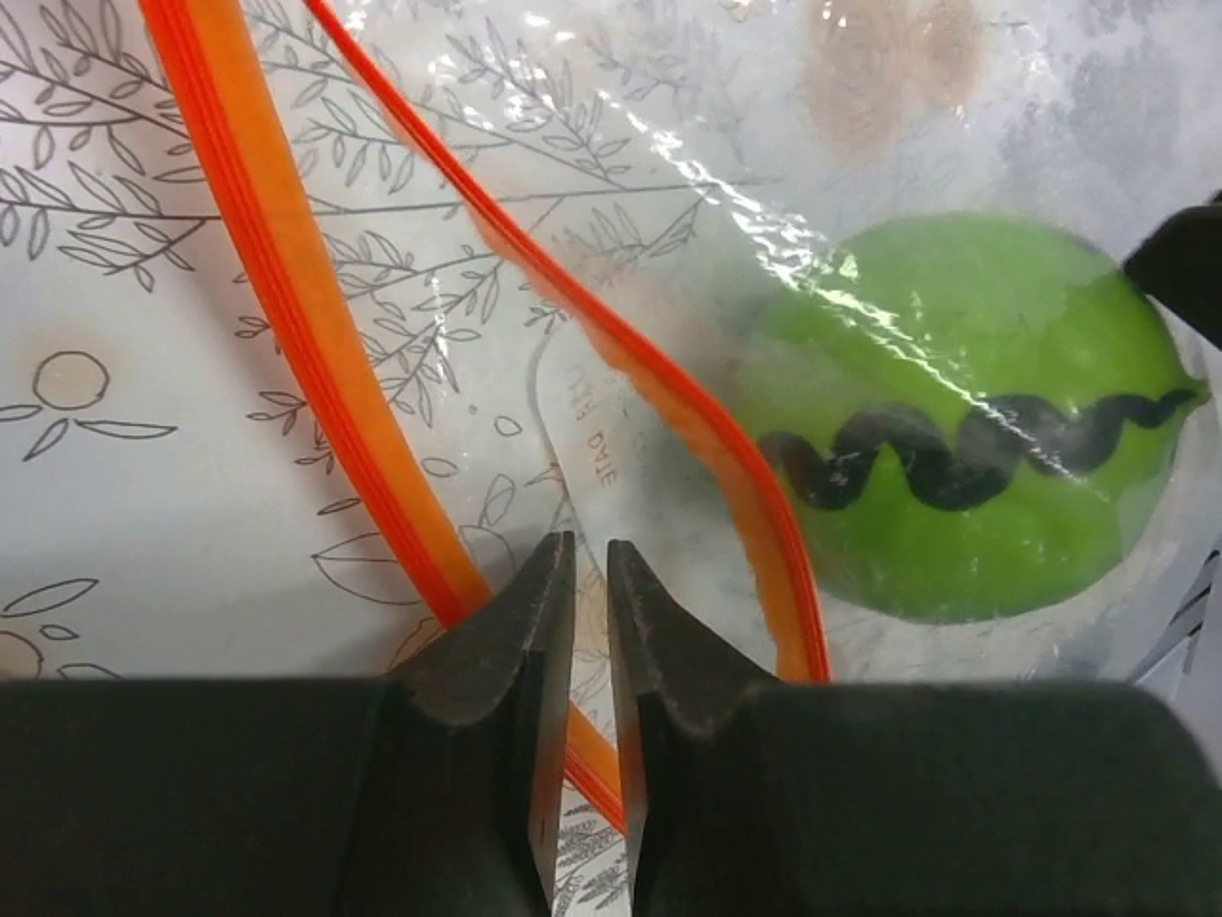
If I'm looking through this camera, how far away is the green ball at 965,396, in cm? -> ~13 centimetres
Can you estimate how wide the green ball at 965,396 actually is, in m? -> ~0.07 metres
